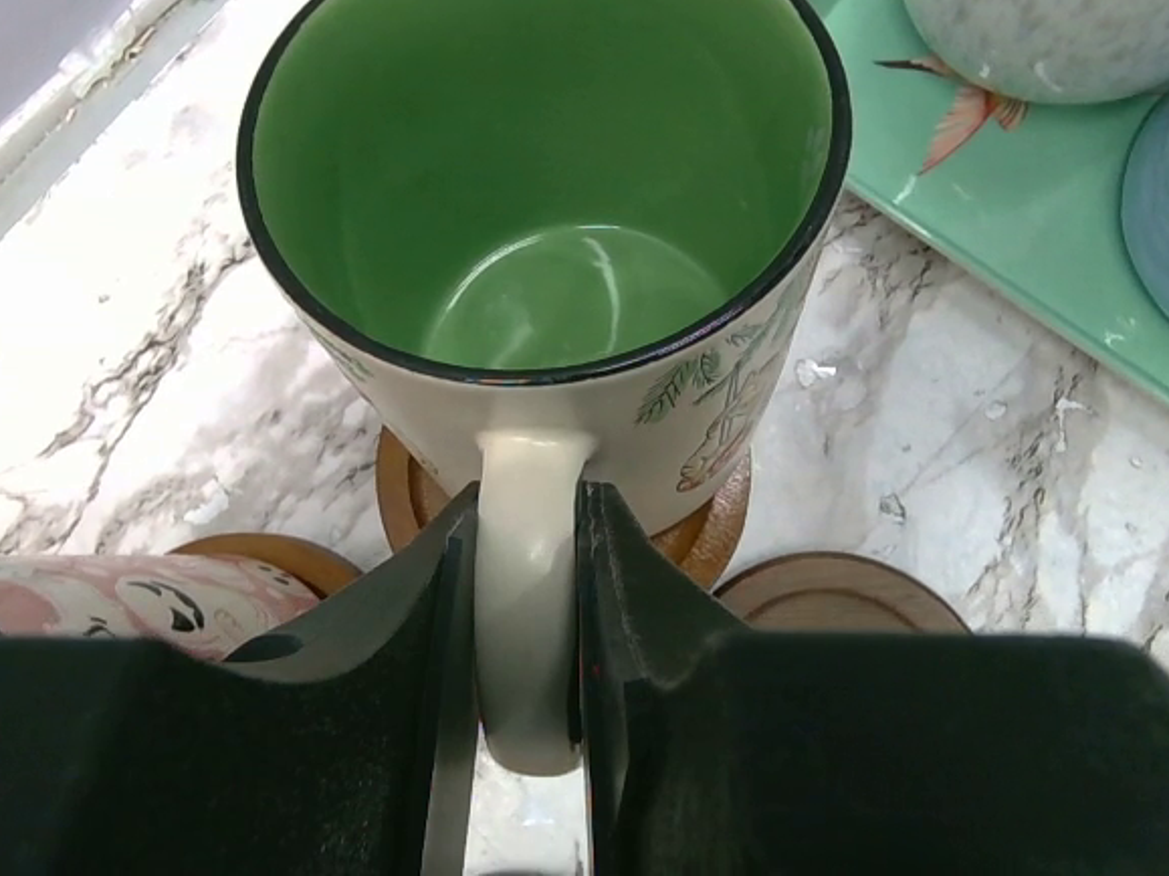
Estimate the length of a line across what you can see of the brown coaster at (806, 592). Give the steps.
True size: about 5.9 cm
Opposite edges: (719, 591), (935, 593)
Size in the image = sqrt((935 - 719)^2 + (593 - 591)^2) = 216 px
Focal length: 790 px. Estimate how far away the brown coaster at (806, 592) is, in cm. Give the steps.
Distance from the camera = focal length * true size / size in the image = 790 * 5.9 / 216 = 21.6 cm
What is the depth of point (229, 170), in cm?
27.3
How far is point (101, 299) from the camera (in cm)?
27.0
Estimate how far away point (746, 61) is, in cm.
15.3
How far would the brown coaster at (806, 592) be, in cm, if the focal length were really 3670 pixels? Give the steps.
Distance from the camera = focal length * true size / size in the image = 3670 * 5.9 / 216 = 100.2 cm
